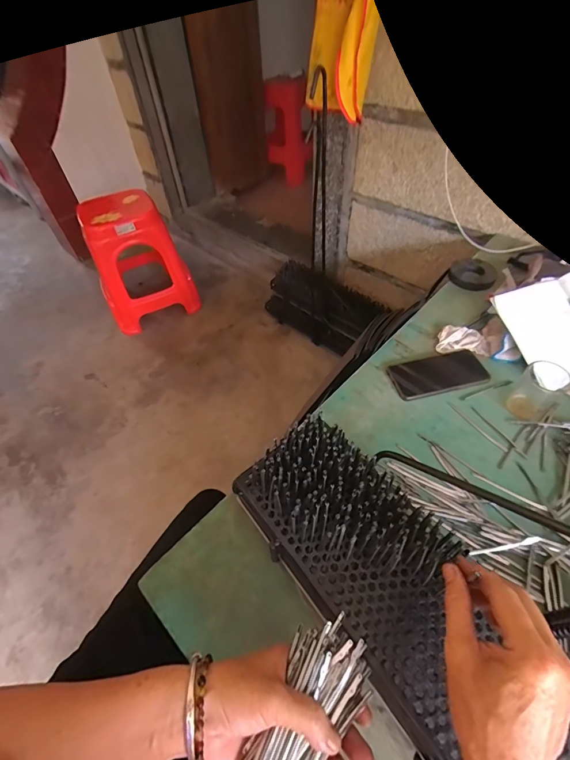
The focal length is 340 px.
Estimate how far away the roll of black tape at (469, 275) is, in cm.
76.6
